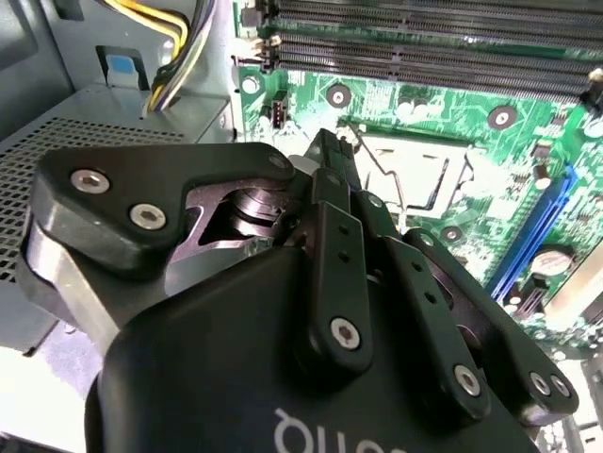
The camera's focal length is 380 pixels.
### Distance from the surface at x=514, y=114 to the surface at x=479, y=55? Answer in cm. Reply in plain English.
They're about 3.5 cm apart.

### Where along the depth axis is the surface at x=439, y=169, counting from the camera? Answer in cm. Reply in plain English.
18.8 cm or so.

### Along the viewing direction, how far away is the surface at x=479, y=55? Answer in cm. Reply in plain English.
14.9 cm or so.

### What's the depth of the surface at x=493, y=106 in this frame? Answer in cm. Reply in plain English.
16.6 cm.

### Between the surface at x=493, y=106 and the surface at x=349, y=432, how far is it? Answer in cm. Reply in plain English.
I'd say 15.7 cm.

